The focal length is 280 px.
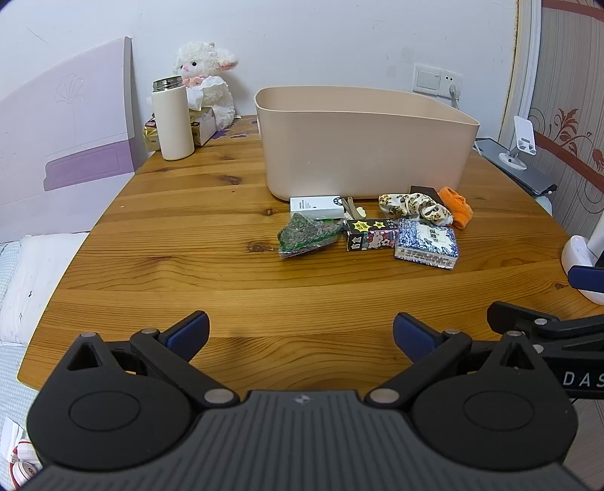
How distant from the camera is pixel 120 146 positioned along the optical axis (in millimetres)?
593

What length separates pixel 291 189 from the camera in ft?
1.07

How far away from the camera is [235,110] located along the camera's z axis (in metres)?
0.69

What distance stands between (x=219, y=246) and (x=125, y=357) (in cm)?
20.8

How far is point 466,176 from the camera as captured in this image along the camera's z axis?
17.25 inches

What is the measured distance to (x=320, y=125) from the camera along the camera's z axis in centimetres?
27.0

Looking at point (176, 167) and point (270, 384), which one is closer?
point (270, 384)

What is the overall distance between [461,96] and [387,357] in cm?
87.9

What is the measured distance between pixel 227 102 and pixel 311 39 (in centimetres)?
27.7

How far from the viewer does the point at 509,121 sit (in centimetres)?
74.2

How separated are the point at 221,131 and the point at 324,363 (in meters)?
0.57

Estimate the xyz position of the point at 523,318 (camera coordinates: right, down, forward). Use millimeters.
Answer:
(95, 31, 91)

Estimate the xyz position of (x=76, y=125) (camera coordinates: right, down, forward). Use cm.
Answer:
(-63.0, -33.1, 53.6)

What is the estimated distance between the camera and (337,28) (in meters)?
0.57

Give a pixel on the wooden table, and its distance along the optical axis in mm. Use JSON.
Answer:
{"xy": [189, 264], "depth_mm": 263}

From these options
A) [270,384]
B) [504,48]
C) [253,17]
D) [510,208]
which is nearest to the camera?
[270,384]

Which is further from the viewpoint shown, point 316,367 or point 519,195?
point 519,195

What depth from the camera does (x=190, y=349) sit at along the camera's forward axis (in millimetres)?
116
